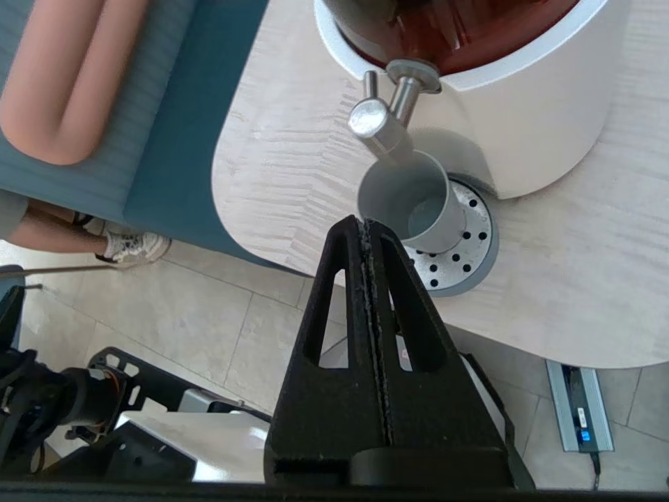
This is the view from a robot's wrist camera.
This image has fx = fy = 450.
With the point at 246,417 set to zero depth, the point at 536,453 sits at 15.8 inches.
With the round perforated drip tray seen at 464,255 set to zero depth, the point at 568,434 sits at 20.3 inches.
With the point at 70,199 set to zero depth, the point at 51,318 sits at 35.3 inches.
Of the point at 440,279 and the point at 5,222, the shallower in depth is the point at 440,279.
The picture puts the grey-blue cup seen at 411,202 at a depth of 16.9 inches.
Straight-line distance, the round perforated drip tray seen at 464,255 to the grey-blue cup seen at 411,202: 2.9 inches.
